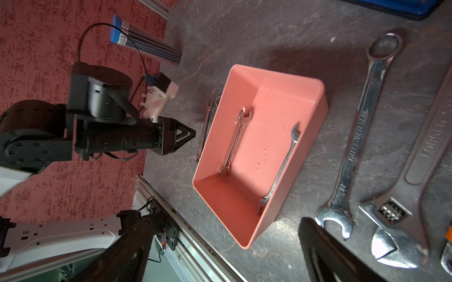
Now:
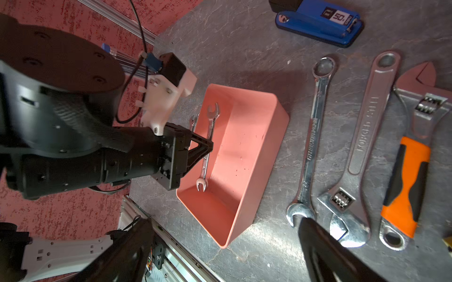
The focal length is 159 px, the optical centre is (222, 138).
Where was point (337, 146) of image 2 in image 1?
[391, 148]
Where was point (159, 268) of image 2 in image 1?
[173, 249]
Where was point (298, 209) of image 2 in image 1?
[331, 215]
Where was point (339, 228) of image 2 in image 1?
[384, 244]
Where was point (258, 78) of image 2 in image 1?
[290, 59]
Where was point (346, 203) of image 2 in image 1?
[398, 217]
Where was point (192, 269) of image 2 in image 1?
[205, 255]
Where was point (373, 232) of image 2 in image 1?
[430, 254]
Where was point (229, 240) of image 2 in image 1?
[252, 242]
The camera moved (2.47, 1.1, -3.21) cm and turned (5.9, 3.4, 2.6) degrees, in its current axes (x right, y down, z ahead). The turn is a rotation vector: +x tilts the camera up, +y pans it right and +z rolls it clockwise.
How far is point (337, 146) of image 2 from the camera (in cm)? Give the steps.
Same point in image 1: (391, 148)
Lens distortion: small
Corrected for the turn = (391, 148) rotated by (-5.9, -3.4, -2.6) degrees = (374, 156)
Disparity in x = 374 - 337 = 37 px
Pixels from centre = 374 - 222 = 152 px
Depth = (focal length * move right - pixels from centre * move ahead) / disparity = (159 * 2.47 - 152 * (-3.21)) / 37 = (392.73 - (-487.92)) / 37 = 880.65 / 37 = 23.8 cm
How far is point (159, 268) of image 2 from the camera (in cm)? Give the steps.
Same point in image 1: (173, 249)
Lens distortion: small, but non-square pixels can throw off triangulation
Depth by eye: about 47.2 cm
